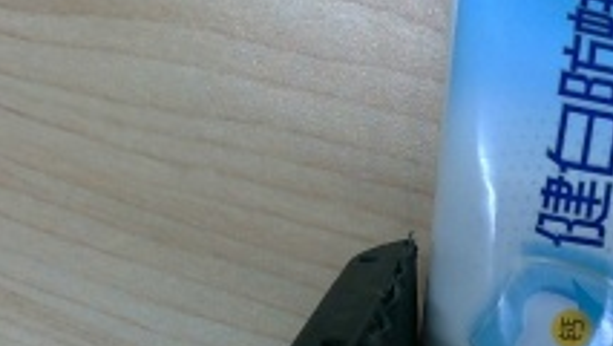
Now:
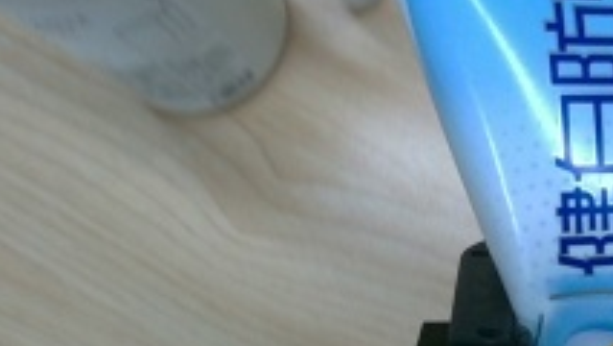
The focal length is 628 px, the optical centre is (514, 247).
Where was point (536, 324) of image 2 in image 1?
moved
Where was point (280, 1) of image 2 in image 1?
out of view
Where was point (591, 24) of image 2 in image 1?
moved
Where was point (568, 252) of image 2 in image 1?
moved
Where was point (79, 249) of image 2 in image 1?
out of view
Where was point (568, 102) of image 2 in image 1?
moved
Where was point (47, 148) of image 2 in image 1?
out of view
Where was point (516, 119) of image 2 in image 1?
moved
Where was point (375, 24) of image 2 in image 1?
out of view
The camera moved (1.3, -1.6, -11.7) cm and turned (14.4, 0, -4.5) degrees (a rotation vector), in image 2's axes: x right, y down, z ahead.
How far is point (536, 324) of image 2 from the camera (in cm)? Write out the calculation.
Match in image 1: it moved, so can't triangulate
Depth ≈ 8.1 cm
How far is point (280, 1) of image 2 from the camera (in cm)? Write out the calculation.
Match in image 1: out of view, so can't triangulate
Depth ≈ 23.9 cm
